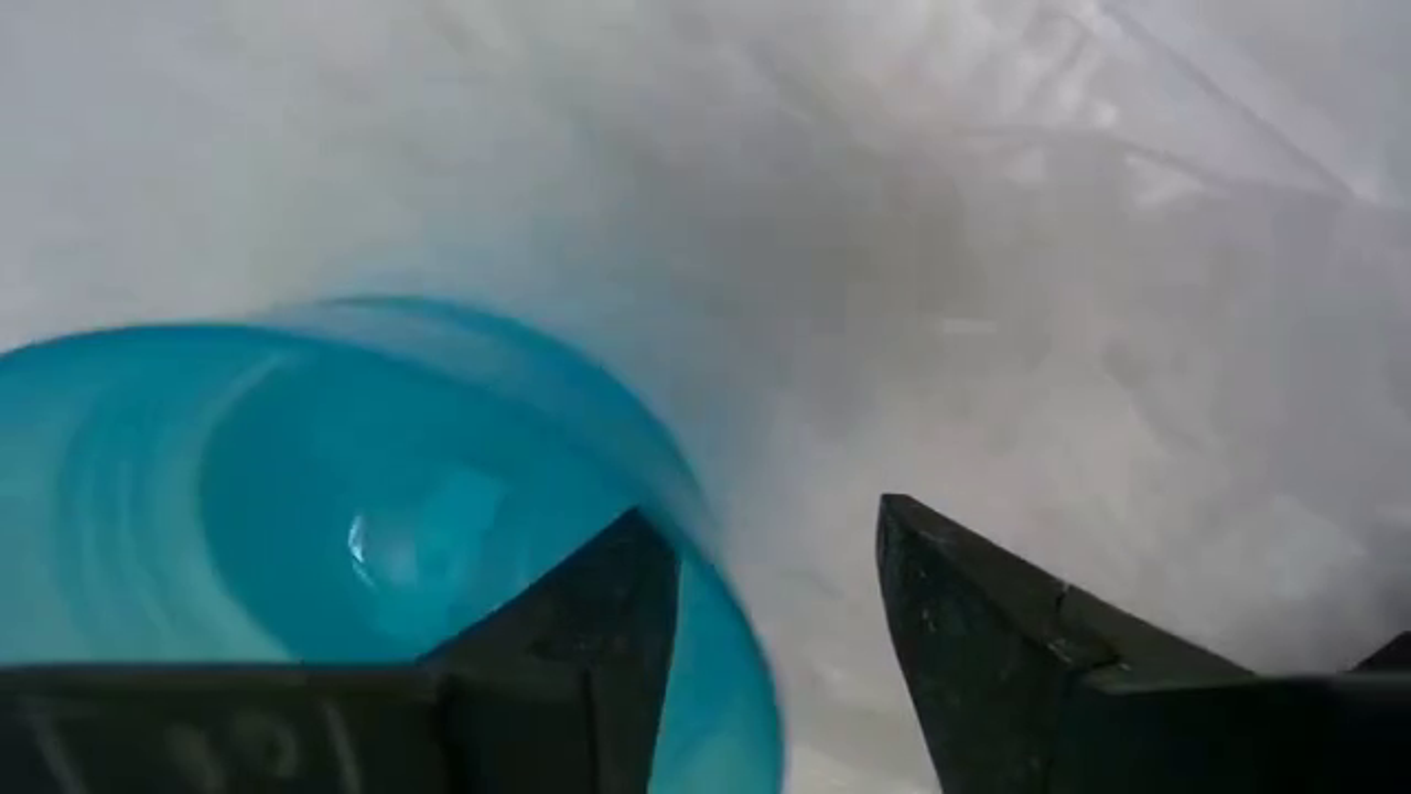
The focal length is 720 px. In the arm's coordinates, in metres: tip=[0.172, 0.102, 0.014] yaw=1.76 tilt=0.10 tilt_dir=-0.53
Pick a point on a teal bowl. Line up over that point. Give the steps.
Teal bowl: pixel (331, 508)
Spot straight below the gripper: (776, 435)
Error right in the image ≈ -0.088 m
Error up in the image ≈ -0.017 m
Image right, in the arm's axes = (cos(yaw), sin(yaw)) = (cos(1.76), sin(1.76)) = (-0.188, 0.982)
Image up, in the arm's axes = (-sin(yaw), cos(yaw)) = (-0.982, -0.188)
Move = error right · image right + error up · image up = -0.088 · (-0.188, 0.982) + (-0.017) · (-0.982, -0.188) = (0.033, -0.083) m
Goal = tip + move = (0.172, 0.102) + (0.033, -0.083) = (0.205, 0.019) m
Distance to move = √(0.033² + (-0.083)²) = 0.089 m
Already lined up (within 0.02 m)? 0.089 ≥ 0.02, so no
